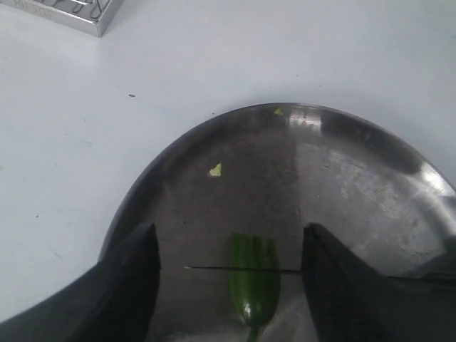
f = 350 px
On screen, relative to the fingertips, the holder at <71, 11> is higher.
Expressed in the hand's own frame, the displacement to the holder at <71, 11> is 12 cm left, 8 cm up and 20 cm forward.
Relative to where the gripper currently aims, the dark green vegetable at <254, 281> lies 1 cm right and 7 cm down.
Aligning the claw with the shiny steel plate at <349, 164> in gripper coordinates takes 9 cm right and 3 cm down.
